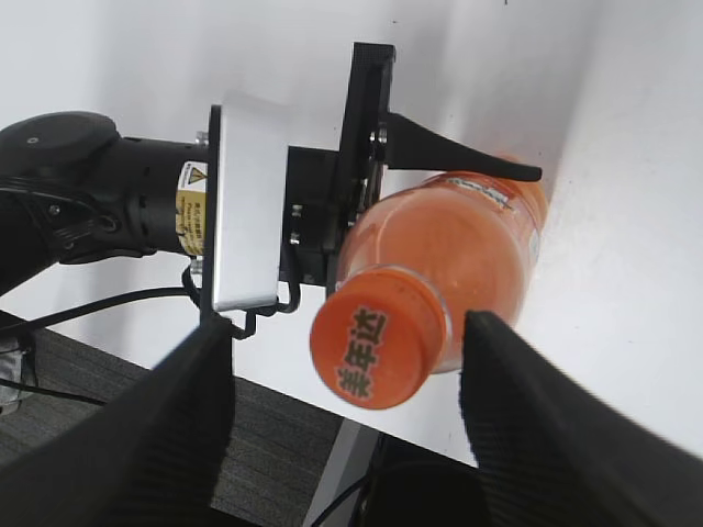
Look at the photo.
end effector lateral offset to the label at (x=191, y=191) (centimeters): left: 7
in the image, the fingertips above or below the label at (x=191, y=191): below
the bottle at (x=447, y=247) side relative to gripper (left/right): right
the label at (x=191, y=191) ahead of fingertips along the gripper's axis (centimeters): 14
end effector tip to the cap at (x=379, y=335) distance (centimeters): 1
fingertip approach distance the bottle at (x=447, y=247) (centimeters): 5
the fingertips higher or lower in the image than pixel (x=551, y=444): higher
